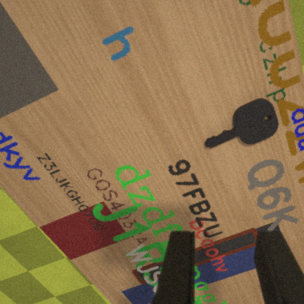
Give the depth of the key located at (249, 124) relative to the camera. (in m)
0.15 m
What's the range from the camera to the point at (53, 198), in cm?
19 cm
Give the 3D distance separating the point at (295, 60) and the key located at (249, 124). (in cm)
4 cm
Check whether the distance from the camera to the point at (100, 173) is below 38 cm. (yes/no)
yes
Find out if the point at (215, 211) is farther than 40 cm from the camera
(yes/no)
no
